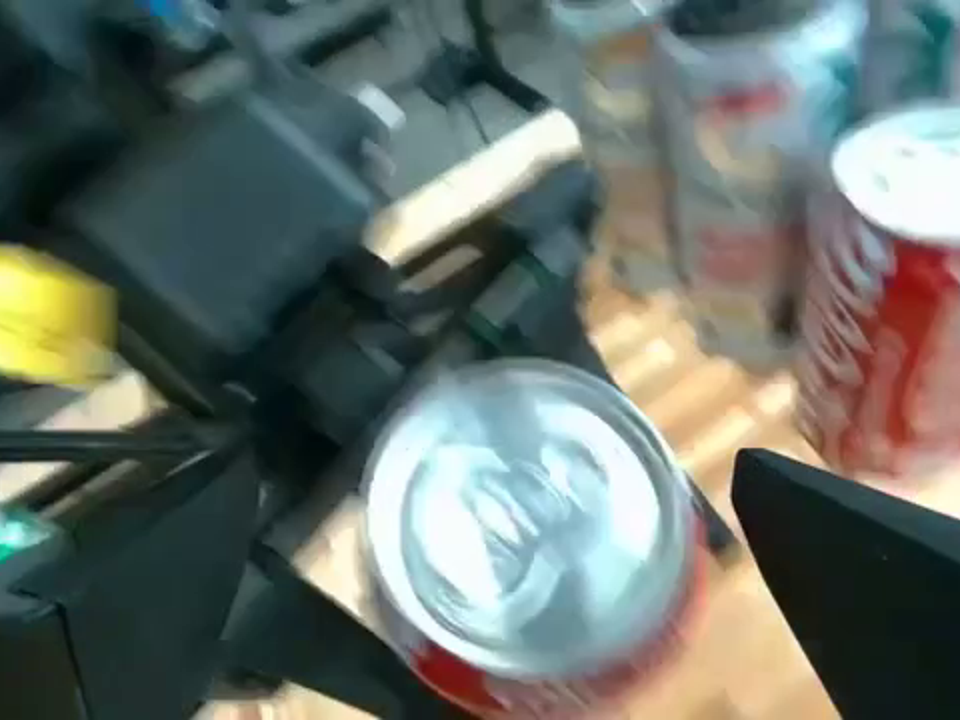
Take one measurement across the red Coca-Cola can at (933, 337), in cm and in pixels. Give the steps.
True size ≈ 12.3 cm
Edges: (920, 472), (957, 106)
Size in the image = √((957 - 920)² + (472 - 106)²) = 368 px
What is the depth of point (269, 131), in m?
0.122
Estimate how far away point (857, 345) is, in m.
0.194
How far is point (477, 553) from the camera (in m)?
0.126
